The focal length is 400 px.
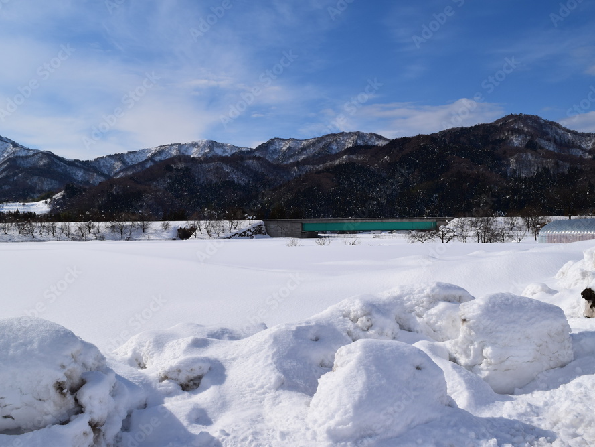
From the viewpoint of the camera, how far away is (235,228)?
54.1m

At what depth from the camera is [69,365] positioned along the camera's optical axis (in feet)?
10.1

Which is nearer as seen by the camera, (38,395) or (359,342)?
(38,395)

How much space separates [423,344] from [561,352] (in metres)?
1.52

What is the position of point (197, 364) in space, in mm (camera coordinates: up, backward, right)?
(-1450, -4100, -1029)

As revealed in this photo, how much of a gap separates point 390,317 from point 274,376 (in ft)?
6.63

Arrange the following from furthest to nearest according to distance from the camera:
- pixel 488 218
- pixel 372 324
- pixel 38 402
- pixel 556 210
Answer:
pixel 556 210 > pixel 488 218 > pixel 372 324 > pixel 38 402

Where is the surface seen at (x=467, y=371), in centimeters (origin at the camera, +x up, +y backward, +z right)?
(-162, -435, 186)

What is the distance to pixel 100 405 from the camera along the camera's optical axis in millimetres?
3082

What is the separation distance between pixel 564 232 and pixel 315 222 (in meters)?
37.7

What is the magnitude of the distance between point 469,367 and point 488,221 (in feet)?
149

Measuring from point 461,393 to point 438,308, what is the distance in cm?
144

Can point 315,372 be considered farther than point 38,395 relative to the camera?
Yes

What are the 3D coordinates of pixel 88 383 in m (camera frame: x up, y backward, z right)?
(-1.27, -3.15, -1.66)

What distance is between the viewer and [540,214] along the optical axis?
60253 mm

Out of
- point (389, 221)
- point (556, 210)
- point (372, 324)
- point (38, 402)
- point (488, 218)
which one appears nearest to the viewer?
point (38, 402)

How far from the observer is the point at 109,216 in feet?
229

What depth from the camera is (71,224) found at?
56.8 meters

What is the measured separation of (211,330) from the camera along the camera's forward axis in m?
5.35

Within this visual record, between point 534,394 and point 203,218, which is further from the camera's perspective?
point 203,218

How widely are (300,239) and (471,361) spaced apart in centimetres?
3939

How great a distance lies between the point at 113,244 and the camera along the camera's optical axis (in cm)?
3389

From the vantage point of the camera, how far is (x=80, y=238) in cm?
5269
